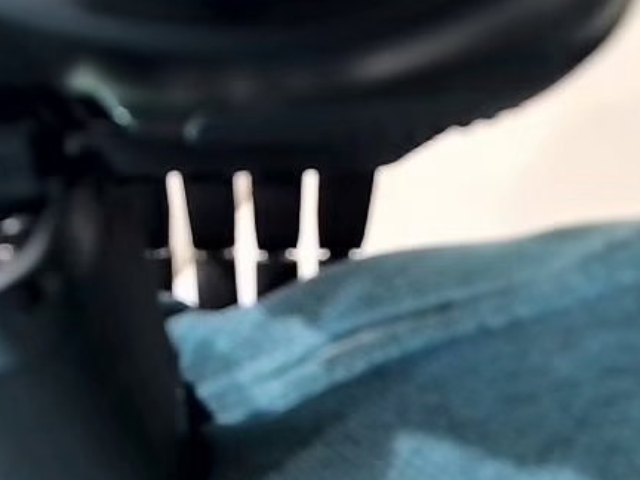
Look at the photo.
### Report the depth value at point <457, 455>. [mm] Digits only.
86

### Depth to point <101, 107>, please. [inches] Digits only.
2.3

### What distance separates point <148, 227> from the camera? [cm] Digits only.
13.6

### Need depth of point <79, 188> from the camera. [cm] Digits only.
6.2

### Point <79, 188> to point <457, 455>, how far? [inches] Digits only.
3.2

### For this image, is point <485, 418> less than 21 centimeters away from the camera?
yes

